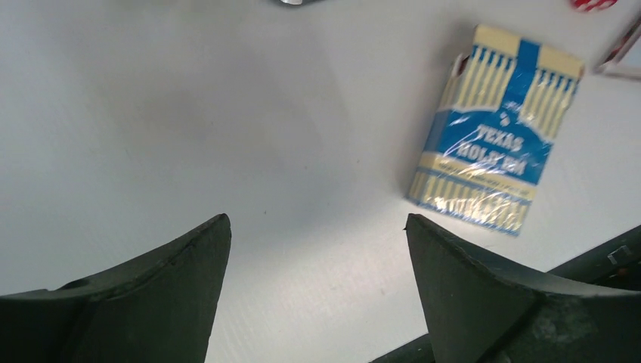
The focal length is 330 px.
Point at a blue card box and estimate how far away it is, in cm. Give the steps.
Location: (495, 144)
Edge pixels: (459, 218), (530, 41)
Size in the image = sqrt((530 - 459)^2 + (218 - 41)^2) = 191 px
Actual size: about 10.8 cm
Distance from the camera = focal length * actual size / size in the image = 330 * 10.8 / 191 = 18.7 cm
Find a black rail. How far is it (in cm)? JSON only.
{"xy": [597, 261], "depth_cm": 21.7}
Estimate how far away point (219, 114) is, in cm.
19.4
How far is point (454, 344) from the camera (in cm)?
9.7
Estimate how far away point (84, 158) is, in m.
0.193
